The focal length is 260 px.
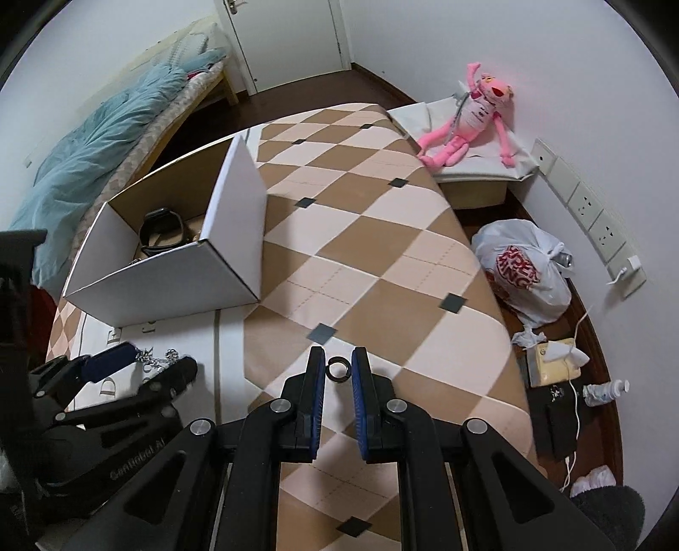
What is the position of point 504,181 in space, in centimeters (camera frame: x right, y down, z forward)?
(46.2, -29.7, 57.2)

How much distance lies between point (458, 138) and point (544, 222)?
13.41 inches

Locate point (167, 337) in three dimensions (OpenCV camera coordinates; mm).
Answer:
(-136, 40, 175)

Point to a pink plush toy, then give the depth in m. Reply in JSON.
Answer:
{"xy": [471, 118], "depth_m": 0.543}

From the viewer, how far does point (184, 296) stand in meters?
0.157

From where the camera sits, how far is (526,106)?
0.413m

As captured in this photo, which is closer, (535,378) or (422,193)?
(422,193)

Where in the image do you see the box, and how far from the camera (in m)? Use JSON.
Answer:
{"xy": [178, 263], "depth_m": 0.126}

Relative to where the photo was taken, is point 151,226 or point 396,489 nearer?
point 396,489

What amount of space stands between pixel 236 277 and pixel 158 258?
49 millimetres

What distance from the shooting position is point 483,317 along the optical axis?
0.143m

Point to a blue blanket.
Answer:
[98,140]

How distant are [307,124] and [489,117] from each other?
0.566m

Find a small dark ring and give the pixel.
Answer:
[338, 368]

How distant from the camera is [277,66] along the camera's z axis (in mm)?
1576

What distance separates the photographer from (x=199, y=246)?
117mm

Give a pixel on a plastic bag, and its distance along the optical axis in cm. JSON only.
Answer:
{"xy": [526, 271], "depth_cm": 42.3}

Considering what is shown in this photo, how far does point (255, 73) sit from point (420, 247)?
2404mm

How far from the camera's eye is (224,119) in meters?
1.551

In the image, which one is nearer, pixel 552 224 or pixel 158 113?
pixel 552 224

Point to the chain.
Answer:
[172, 354]

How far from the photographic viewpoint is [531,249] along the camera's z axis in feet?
1.411

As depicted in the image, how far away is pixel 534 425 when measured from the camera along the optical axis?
40.2 centimetres
